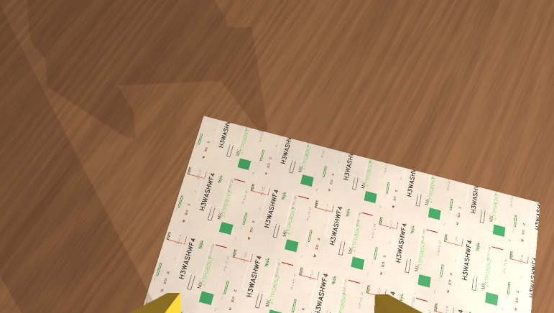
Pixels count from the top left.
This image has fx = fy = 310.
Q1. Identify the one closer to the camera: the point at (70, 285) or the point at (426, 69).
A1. The point at (70, 285) is nearer the lens.

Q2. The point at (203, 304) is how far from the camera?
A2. 24.0cm.

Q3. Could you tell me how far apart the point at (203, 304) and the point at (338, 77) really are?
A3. I'd say 22.3cm.

